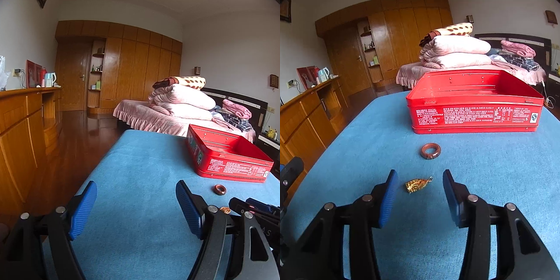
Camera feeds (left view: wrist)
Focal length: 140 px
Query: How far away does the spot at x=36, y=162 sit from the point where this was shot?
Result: about 80.6 cm
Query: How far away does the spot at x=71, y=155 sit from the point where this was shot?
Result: about 125.6 cm
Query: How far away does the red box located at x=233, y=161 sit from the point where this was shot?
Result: about 24.9 cm
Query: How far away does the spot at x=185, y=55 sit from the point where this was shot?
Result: about 335.2 cm
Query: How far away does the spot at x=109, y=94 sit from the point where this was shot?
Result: about 317.7 cm
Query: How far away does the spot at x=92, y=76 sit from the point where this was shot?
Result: about 304.2 cm
